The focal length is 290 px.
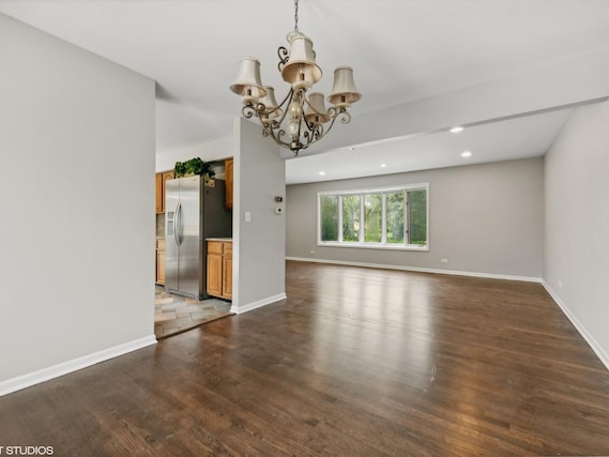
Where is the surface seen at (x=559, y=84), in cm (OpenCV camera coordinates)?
(219, -124, 246)

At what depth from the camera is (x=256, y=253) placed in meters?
3.99

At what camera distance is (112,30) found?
2.17m

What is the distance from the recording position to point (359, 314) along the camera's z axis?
3.79 m

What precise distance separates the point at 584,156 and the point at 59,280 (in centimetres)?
497

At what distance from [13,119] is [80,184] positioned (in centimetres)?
56

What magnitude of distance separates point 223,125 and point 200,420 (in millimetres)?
3531

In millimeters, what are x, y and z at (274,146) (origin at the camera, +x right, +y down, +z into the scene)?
(-433, -1198, 4256)

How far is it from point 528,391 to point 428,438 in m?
0.98

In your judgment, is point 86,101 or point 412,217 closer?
point 86,101

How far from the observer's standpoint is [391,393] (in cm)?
199

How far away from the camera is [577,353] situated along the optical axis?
2.56 m

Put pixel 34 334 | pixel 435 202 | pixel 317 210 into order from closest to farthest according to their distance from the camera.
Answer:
1. pixel 34 334
2. pixel 435 202
3. pixel 317 210

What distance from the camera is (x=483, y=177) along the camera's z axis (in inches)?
250

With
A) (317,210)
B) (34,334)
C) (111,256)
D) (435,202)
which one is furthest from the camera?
(317,210)

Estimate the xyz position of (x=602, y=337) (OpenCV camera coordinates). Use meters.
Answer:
(2.58, 0.94, 2.47)

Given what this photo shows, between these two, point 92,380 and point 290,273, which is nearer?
point 92,380

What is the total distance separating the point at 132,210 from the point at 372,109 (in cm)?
279

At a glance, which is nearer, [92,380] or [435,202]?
[92,380]

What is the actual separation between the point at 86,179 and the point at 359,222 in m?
6.81

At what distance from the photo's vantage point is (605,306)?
95.2 inches

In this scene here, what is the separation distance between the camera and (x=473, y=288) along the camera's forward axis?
17.2 ft

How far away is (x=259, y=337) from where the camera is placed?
9.78ft
